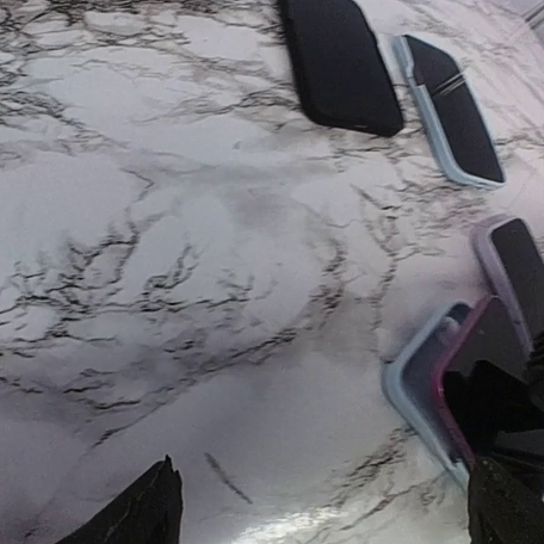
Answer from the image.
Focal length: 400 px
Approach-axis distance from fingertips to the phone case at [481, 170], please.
Approximately 23.1 centimeters

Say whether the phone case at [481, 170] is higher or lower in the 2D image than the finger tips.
Higher

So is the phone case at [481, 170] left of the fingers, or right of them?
Right

